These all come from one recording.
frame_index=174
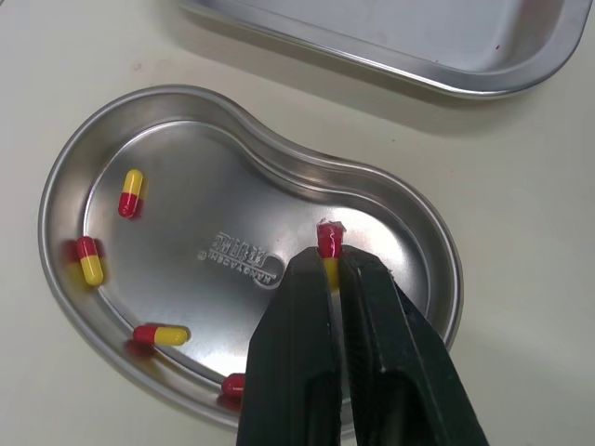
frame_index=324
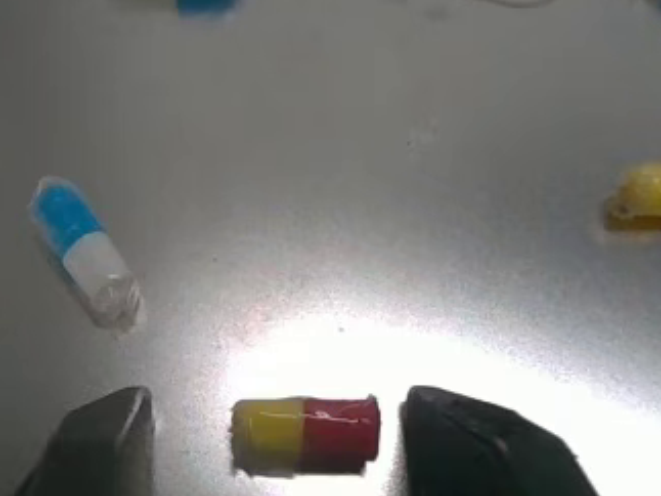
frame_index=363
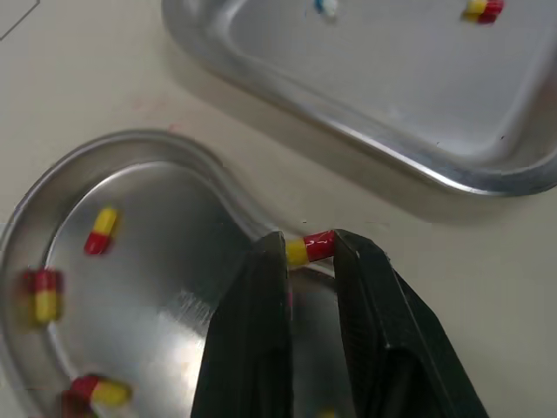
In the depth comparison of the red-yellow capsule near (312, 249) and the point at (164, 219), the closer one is the red-yellow capsule near (312, 249).
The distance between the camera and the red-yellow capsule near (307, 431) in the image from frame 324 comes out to 9.7 centimeters.
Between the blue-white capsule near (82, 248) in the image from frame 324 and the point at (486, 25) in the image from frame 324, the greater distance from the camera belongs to the point at (486, 25) in the image from frame 324.
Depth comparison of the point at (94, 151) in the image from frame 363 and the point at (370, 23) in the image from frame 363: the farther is the point at (370, 23) in the image from frame 363.
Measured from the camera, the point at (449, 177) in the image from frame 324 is 12.2 centimeters away.
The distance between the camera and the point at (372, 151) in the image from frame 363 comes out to 14.8 centimeters.
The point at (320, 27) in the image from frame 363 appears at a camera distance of 18.8 centimeters.
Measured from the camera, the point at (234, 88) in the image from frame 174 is 18.5 centimeters away.
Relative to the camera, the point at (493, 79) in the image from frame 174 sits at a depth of 15.1 centimeters.
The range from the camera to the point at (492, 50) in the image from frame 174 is 18.2 centimeters.
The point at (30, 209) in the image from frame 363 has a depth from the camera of 14.4 centimeters.
